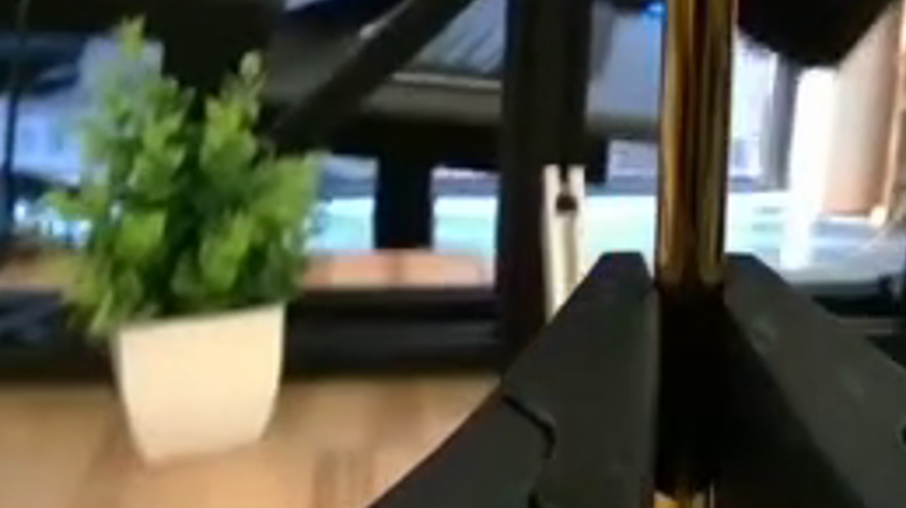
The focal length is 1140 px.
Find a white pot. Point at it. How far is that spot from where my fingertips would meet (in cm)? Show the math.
Where the fingertips would meet: pixel (671, 304), depth ≈ 11.0 cm
White pot: pixel (194, 362), depth ≈ 47.2 cm
Ahead = object depth - fingertip depth = 47.2 - 11.0 = 36.2 cm
Right of the fingertips ≈ -16.6 cm
Down from the fingertips ≈ 8.8 cm
Total distance = √(ahead² + right² + down²) = √(36.2² + (-16.6)² + 8.8²) = 40.8 cm
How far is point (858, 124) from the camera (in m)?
3.31
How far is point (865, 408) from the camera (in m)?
0.07
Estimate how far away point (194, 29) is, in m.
0.90
